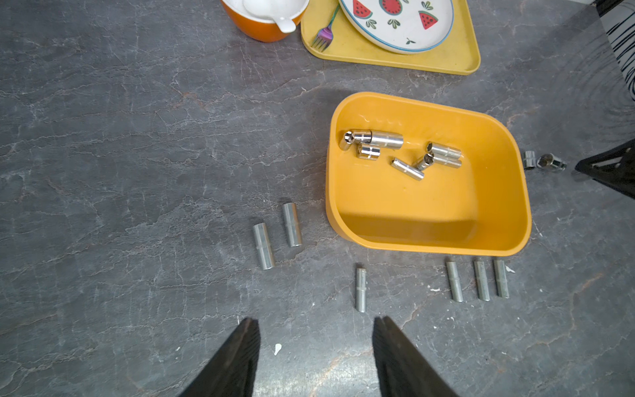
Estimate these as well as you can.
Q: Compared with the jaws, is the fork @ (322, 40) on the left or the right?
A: Right.
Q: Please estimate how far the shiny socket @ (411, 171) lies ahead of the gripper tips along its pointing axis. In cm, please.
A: Around 22.5 cm.
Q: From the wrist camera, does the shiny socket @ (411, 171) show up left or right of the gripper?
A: Right.
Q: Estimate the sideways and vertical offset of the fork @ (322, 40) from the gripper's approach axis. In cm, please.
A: Right by 1.1 cm, up by 13.8 cm.
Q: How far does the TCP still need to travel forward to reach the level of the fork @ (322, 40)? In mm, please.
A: Around 330 mm.
